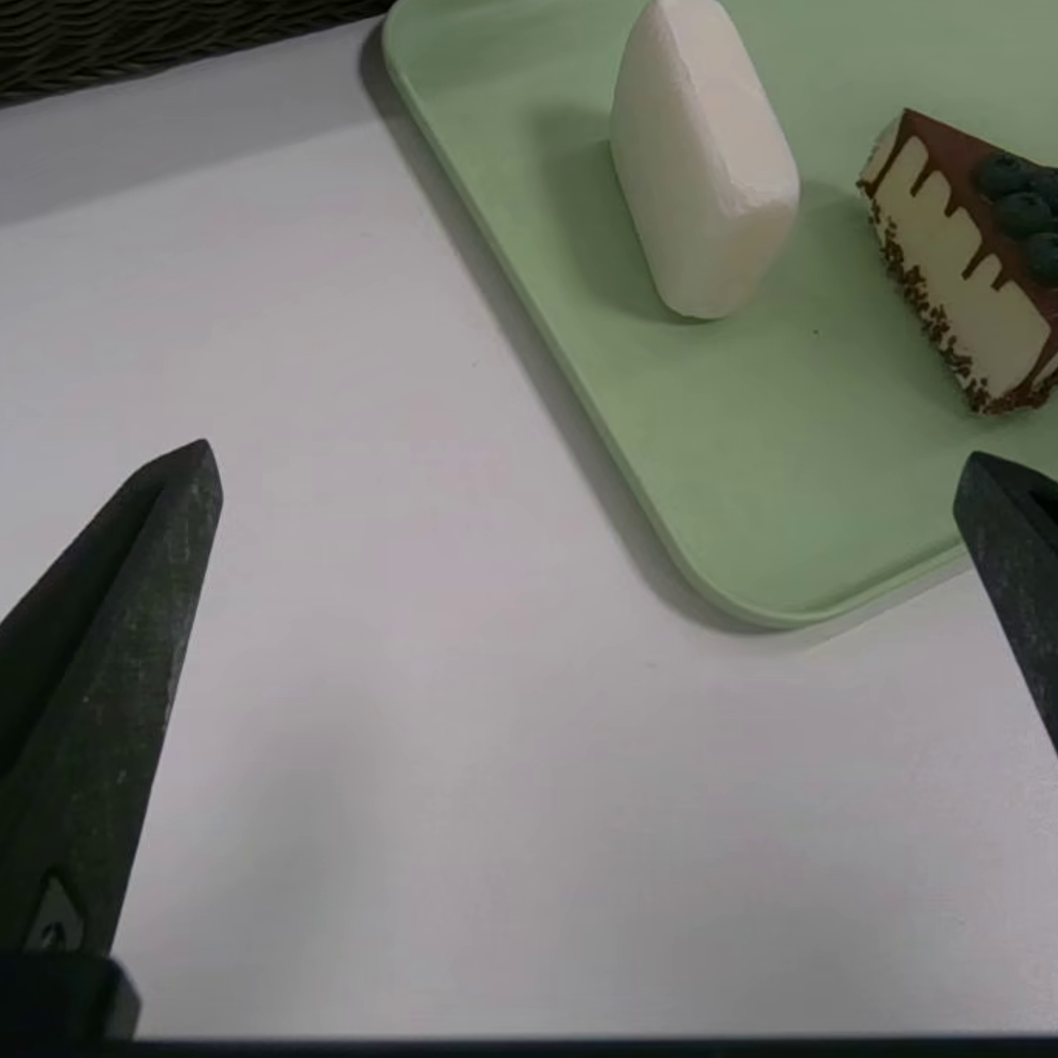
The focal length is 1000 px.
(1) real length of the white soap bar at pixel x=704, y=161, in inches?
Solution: 3.6 inches
